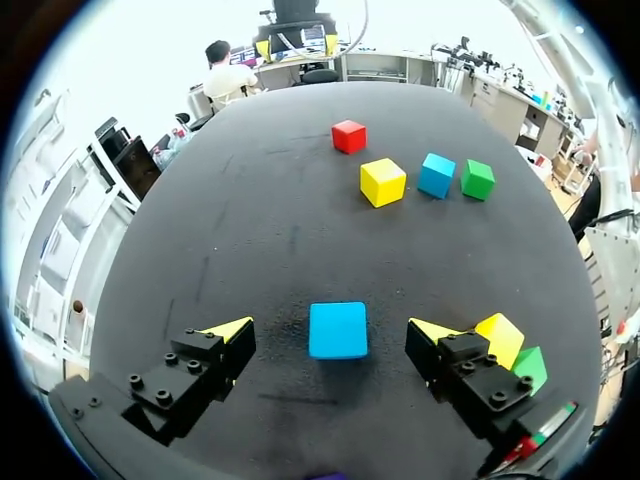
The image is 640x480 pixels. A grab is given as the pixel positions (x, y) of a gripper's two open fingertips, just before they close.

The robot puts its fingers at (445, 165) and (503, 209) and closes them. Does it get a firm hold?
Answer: Yes

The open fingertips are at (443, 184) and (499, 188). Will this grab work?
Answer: No

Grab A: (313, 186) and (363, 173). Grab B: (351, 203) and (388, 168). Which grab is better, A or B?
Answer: B

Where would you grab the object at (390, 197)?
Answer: [[341, 186], [420, 194]]

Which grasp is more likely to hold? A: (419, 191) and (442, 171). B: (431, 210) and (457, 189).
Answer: A

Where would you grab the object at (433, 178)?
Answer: [[412, 172], [457, 192]]

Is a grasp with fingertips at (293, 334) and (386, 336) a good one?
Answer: Yes

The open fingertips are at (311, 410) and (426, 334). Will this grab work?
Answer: No

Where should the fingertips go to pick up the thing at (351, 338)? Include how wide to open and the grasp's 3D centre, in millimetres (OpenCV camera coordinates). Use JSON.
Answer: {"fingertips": [[298, 335], [380, 334]], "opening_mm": 52, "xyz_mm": [6, 58, 123]}

